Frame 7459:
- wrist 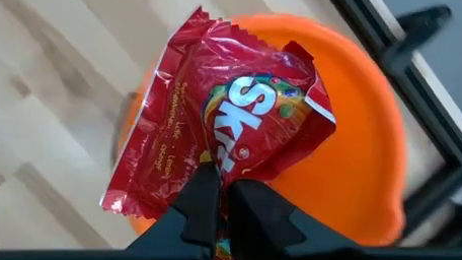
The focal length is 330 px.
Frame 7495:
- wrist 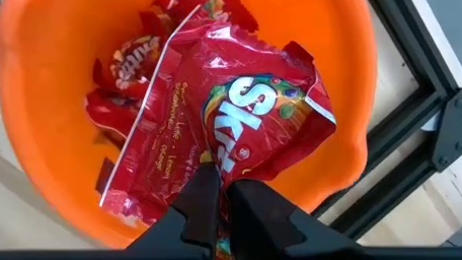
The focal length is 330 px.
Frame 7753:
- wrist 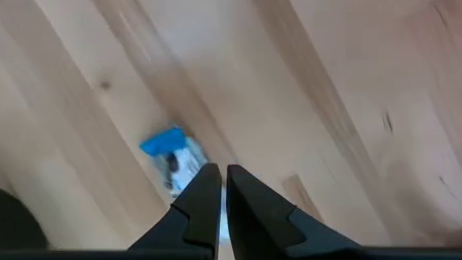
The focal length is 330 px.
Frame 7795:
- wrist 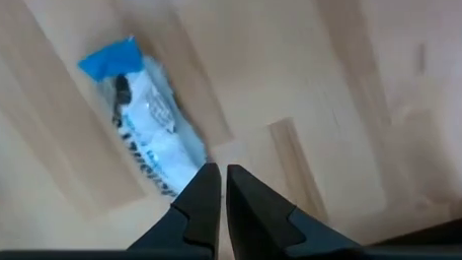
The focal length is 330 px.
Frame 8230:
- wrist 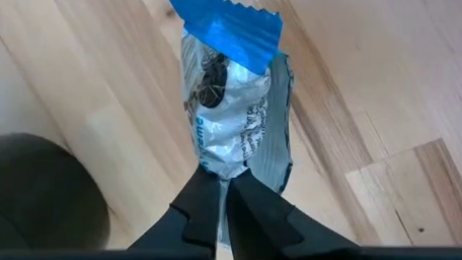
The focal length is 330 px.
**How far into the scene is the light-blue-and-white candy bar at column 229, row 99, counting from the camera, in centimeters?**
8.0

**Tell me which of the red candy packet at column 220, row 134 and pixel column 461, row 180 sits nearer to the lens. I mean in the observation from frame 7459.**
red candy packet at column 220, row 134

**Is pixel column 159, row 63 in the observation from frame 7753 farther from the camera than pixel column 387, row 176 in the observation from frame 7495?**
No.

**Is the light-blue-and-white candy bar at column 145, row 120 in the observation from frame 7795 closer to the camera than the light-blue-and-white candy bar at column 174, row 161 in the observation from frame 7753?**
Yes.

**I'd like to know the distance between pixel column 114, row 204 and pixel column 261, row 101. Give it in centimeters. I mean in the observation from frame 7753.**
12.2

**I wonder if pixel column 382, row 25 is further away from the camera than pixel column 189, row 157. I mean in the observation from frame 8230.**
No.

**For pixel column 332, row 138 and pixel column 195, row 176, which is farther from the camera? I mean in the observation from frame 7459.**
pixel column 332, row 138

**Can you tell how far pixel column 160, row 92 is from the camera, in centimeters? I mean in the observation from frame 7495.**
12.4

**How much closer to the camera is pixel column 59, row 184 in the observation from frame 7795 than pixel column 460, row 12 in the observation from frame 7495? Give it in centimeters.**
96.4

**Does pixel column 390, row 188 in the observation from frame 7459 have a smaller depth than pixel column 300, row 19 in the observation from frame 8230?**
No.

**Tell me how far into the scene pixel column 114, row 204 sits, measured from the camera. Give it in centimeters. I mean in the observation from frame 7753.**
22.2

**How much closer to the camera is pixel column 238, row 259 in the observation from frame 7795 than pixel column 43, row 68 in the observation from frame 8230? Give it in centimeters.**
8.9

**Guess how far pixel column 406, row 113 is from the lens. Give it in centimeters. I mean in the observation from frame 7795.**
16.4

